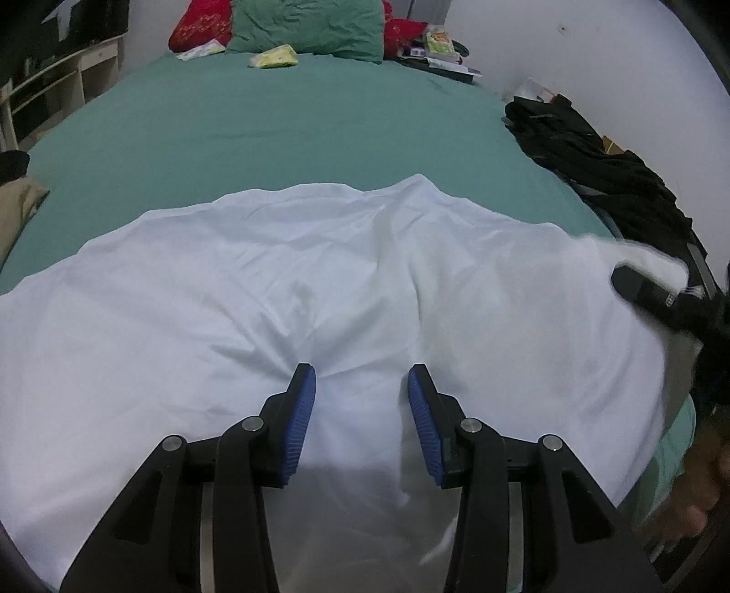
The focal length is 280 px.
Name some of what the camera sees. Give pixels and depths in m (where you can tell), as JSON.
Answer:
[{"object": "yellow packet", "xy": [273, 59]}, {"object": "green bed", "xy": [283, 123], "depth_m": 0.279}, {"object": "large white garment", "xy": [320, 291], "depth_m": 0.140}]

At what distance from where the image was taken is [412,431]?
110 millimetres

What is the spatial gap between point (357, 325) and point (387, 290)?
0.025 m

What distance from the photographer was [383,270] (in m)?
0.152

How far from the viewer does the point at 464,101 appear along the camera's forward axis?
59.8 cm

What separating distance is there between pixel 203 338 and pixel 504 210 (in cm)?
28.8

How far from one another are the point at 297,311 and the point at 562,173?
53.0 centimetres

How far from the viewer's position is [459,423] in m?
0.079

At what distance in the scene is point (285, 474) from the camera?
65 mm

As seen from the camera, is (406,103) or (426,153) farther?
(406,103)

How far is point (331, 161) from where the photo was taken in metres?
0.240

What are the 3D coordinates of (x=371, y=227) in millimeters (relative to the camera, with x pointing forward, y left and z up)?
(172, -5, 44)

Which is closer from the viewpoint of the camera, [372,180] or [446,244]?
[446,244]

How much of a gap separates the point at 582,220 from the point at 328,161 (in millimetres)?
378

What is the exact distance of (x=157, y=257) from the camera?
13.6cm

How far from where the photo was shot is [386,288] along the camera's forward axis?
145 mm

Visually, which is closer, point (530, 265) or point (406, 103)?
point (530, 265)

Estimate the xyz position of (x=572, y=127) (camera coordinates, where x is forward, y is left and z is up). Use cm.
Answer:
(40.6, -46.6, 37.8)
